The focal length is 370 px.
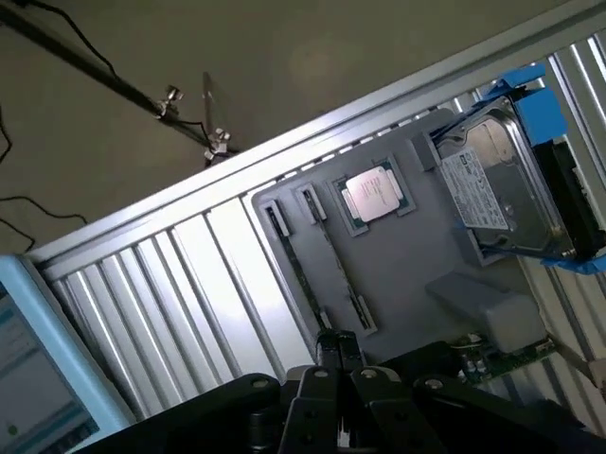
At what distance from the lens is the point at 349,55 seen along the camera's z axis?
1.188 meters

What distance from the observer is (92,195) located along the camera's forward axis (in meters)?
1.226

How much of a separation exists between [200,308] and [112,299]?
3.49 inches

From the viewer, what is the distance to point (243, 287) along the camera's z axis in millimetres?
362

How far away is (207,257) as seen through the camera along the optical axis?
36.2 centimetres

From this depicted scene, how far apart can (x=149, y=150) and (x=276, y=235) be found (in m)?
1.049

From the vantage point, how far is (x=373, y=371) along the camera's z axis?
112 millimetres

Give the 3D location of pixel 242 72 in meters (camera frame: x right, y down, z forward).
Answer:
(-0.192, -0.512, 1.194)

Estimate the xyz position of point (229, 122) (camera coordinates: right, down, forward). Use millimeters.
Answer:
(-233, -348, 1189)

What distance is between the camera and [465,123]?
253 millimetres

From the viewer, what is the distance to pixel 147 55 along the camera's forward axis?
120.7cm

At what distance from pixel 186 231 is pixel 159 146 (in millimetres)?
965

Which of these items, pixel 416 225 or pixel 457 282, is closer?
pixel 457 282

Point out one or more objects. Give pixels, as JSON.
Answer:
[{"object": "ram", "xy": [507, 353]}]

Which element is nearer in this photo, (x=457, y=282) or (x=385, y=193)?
(x=457, y=282)

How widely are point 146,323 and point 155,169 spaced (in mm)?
956

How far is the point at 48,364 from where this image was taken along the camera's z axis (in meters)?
0.331

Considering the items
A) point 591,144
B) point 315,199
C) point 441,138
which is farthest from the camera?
point 591,144
